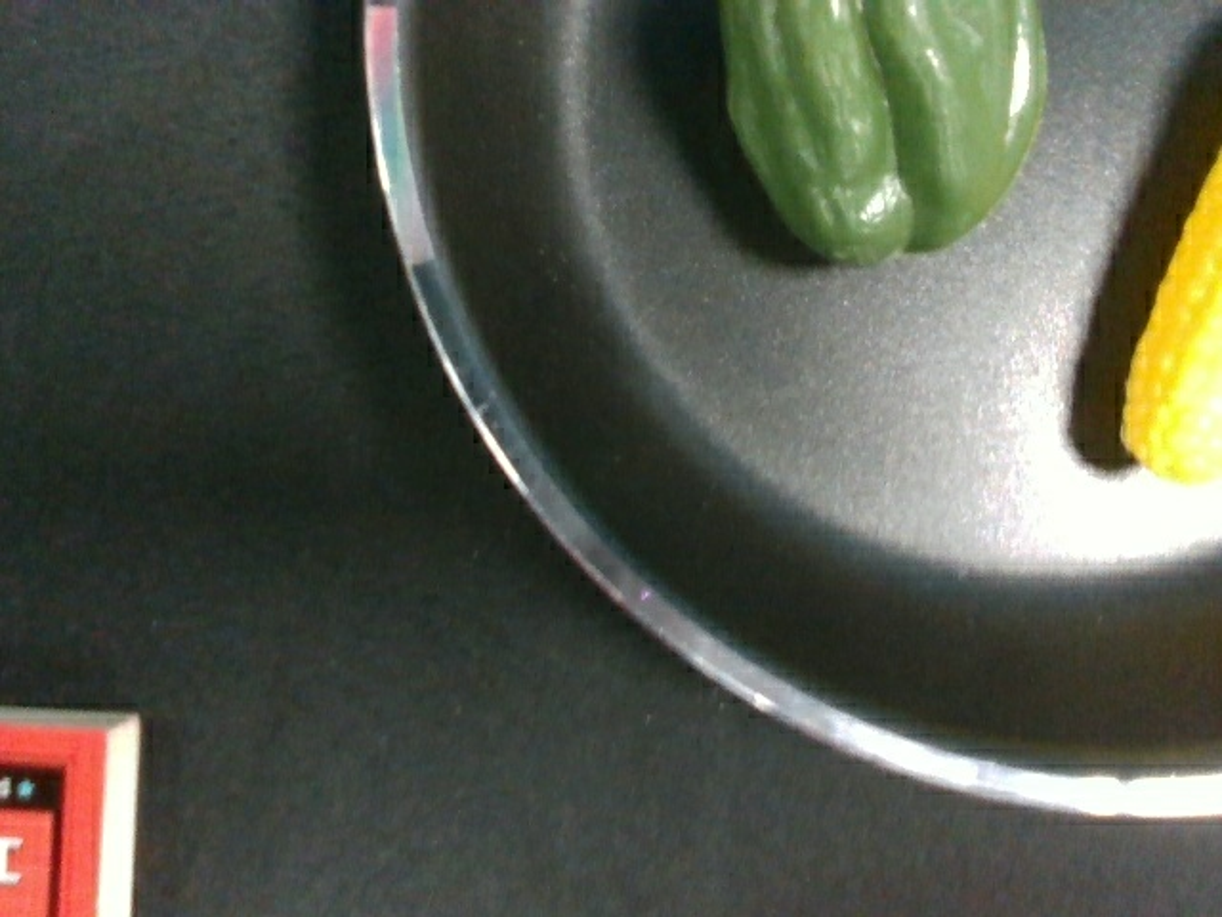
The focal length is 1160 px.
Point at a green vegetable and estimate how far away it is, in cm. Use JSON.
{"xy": [884, 115], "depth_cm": 18.1}
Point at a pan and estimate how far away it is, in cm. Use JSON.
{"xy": [854, 482], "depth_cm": 21.4}
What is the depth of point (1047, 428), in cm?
21.4
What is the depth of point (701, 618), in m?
0.181
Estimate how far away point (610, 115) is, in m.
0.215
